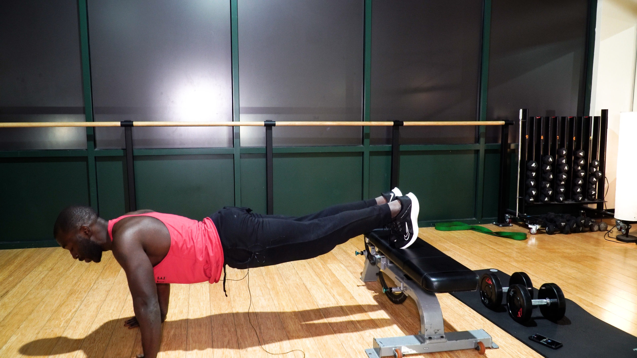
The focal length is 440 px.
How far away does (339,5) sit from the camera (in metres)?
3.86

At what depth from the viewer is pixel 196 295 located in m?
2.54

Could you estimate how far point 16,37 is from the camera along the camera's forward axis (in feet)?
10.9

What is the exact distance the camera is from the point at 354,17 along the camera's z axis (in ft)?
12.8

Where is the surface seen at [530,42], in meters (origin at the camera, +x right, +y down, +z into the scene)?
(2.05, -1.33, 4.25)

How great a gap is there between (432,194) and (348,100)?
1.20 metres

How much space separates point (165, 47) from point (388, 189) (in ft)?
7.50

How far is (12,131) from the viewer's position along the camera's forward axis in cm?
340

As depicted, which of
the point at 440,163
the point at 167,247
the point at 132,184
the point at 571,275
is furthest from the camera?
the point at 440,163

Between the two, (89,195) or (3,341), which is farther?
(89,195)

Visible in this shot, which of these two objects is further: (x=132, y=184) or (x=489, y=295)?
(x=132, y=184)

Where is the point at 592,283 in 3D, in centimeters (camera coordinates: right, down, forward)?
(166, 63, 265)

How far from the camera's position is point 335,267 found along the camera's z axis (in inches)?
119

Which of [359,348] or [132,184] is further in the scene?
[132,184]

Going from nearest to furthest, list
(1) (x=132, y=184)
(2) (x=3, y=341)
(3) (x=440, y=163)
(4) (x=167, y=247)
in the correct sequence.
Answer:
(4) (x=167, y=247) → (2) (x=3, y=341) → (1) (x=132, y=184) → (3) (x=440, y=163)

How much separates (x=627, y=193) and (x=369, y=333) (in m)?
2.78

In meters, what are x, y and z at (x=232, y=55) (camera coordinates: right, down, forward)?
(-0.71, -1.03, 3.64)

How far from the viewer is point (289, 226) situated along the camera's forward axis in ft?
6.07

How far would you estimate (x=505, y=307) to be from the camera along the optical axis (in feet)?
7.43

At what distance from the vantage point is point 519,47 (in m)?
4.22

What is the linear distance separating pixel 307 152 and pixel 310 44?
3.12 ft

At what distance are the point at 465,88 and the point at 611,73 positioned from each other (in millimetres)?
1568

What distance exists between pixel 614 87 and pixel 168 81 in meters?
4.30
